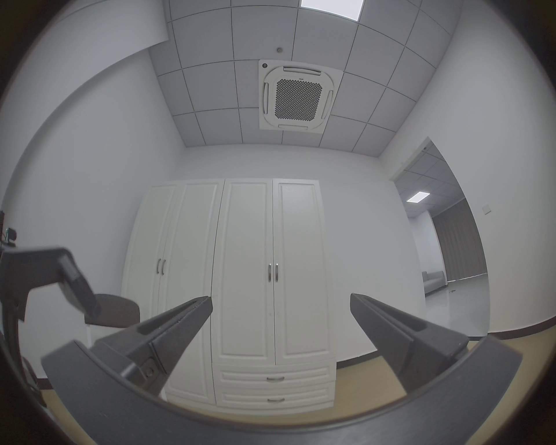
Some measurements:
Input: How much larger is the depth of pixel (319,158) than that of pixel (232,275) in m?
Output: 1.24 m
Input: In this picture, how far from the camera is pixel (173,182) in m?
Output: 1.15 m
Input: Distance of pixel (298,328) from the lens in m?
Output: 0.81 m
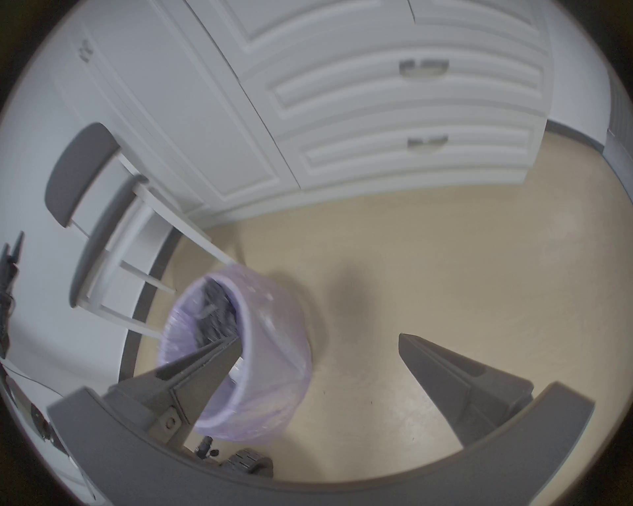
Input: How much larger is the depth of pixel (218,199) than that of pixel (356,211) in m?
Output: 0.12 m
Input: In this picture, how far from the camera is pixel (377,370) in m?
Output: 0.29 m
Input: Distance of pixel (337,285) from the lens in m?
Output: 0.43 m
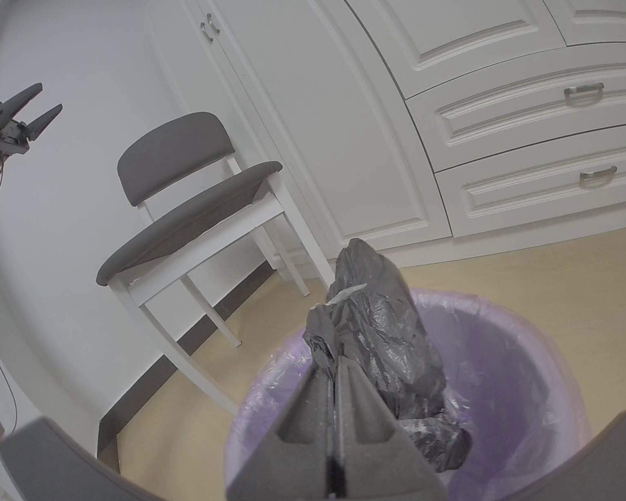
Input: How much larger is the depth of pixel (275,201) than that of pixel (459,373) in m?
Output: 0.24 m
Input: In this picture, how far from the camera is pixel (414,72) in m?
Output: 0.34 m
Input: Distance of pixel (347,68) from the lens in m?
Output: 0.41 m
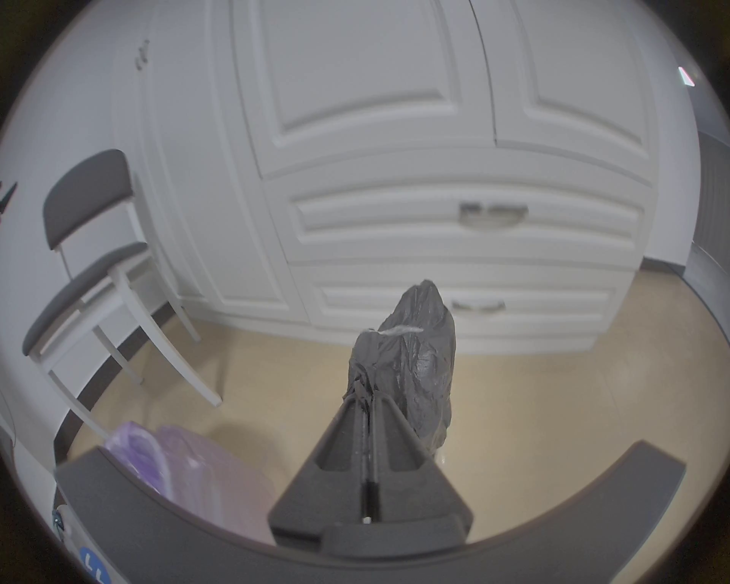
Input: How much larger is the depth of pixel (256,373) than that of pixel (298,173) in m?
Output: 0.20 m
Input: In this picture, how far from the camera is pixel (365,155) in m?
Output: 0.26 m
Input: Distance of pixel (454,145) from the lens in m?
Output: 0.23 m
